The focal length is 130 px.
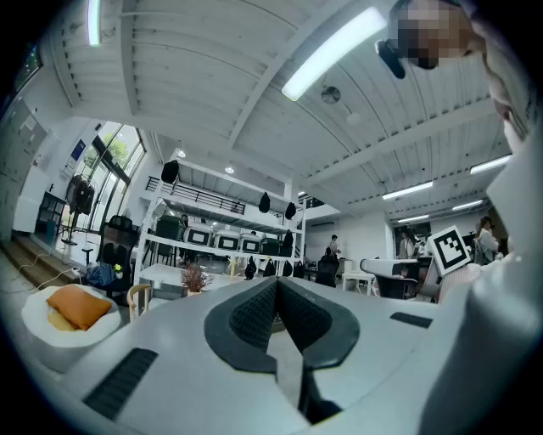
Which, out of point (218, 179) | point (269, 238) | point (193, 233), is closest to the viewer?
point (193, 233)

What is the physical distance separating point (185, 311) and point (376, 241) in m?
5.274

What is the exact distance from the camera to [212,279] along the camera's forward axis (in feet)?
4.374

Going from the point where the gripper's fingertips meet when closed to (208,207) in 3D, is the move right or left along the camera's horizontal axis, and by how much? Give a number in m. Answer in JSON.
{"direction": "left", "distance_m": 0.711}

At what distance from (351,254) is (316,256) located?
1433mm

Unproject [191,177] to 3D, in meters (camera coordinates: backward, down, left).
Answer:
(-1.496, -0.503, 1.115)

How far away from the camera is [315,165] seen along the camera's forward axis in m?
2.549

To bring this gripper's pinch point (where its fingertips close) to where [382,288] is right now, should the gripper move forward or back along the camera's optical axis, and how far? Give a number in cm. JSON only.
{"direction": "forward", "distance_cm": 5.2}

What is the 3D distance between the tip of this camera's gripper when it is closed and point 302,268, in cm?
184.3

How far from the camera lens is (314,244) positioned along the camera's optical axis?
5.311 meters

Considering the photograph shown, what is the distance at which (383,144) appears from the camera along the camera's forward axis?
1.566 metres

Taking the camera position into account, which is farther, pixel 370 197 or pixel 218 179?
pixel 370 197

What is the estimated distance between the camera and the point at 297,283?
3.67 inches

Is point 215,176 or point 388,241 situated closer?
point 215,176

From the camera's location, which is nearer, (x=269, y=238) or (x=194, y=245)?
(x=194, y=245)

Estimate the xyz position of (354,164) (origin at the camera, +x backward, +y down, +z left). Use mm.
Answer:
(-2074, -956, -1479)

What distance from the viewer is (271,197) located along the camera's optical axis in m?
1.802

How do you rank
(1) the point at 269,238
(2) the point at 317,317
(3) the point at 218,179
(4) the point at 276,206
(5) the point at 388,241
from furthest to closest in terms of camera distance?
(5) the point at 388,241, (4) the point at 276,206, (1) the point at 269,238, (3) the point at 218,179, (2) the point at 317,317

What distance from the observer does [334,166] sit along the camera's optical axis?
239.1cm

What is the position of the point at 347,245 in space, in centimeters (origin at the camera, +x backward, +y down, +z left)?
(-442.6, 115.7, -275.8)

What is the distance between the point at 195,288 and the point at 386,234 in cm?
541.0

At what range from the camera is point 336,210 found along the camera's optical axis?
13.943 ft

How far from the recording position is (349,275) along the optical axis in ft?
7.059

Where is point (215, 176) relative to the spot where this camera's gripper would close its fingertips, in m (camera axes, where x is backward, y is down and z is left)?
(-1.264, -0.511, 0.703)

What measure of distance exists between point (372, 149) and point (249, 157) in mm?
2201

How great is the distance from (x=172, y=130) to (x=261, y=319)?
2.678m

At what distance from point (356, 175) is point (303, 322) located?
3279mm
